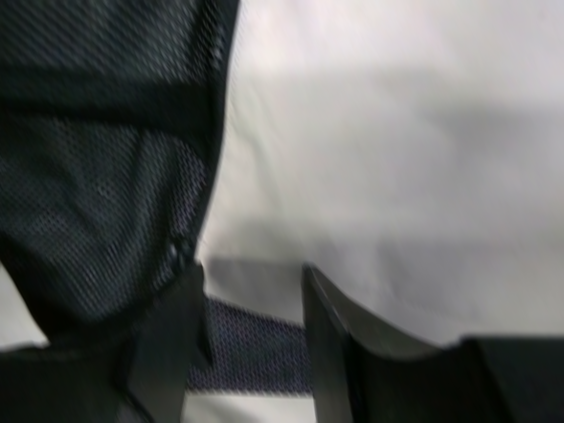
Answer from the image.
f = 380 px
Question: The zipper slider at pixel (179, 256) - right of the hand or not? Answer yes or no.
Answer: no

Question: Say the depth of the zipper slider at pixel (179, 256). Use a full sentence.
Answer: The range from the camera to the zipper slider at pixel (179, 256) is 15.5 centimetres.

